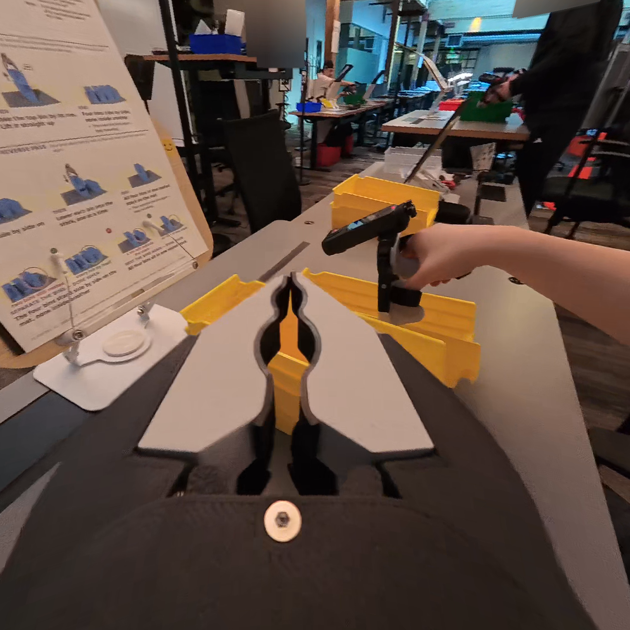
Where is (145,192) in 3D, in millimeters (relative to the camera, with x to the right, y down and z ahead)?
(-241, -172, 415)

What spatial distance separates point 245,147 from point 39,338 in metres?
0.968

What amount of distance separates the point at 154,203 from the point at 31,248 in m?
0.166

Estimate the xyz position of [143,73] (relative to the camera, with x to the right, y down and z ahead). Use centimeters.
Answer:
(-136.0, -190.2, 228.7)

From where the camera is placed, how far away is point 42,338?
0.311m

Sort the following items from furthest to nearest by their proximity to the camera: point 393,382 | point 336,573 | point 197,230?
point 197,230 > point 393,382 > point 336,573

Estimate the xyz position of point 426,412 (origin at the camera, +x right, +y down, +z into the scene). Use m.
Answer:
(0.025, 0.022, 0.075)

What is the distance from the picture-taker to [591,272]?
329 mm

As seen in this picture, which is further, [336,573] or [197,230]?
[197,230]

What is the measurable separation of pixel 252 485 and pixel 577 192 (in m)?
2.361

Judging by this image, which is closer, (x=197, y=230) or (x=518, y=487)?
(x=518, y=487)

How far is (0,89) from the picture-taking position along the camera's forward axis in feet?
0.920

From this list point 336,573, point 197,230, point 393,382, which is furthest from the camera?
point 197,230

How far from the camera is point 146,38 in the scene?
4.172m

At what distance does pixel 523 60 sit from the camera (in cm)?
505.8

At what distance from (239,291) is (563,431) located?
0.477 meters

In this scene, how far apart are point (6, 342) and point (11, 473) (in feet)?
0.553

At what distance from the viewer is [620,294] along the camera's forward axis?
0.323 m

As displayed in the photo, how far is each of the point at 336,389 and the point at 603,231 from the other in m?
3.935

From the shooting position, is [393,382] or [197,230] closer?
[393,382]

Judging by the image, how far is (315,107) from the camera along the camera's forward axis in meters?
4.075

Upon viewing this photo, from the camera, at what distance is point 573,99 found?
5.585 ft

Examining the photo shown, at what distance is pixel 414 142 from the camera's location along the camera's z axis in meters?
1.978
